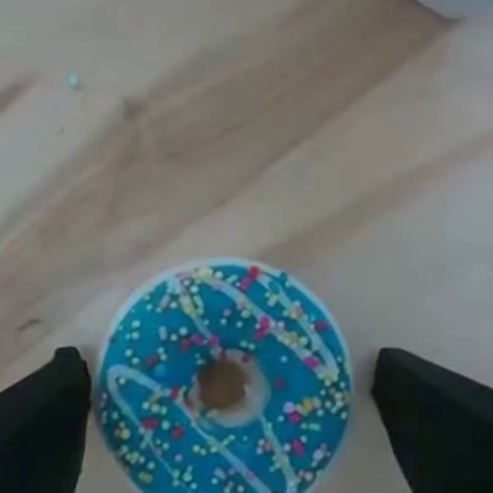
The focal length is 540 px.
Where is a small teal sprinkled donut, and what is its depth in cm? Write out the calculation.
Position in the image: (225, 364)
Edges: (103, 350), (342, 430)
Apparent size = sqrt((342 - 103)**2 + (430 - 350)**2) = 252 px
Actual size ~ 4.4 cm
Distance = focal length * actual size / apparent size = 540 * 4.4 / 252 = 9.4 cm
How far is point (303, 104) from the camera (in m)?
0.114
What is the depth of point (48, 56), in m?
0.117
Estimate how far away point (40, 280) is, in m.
0.114
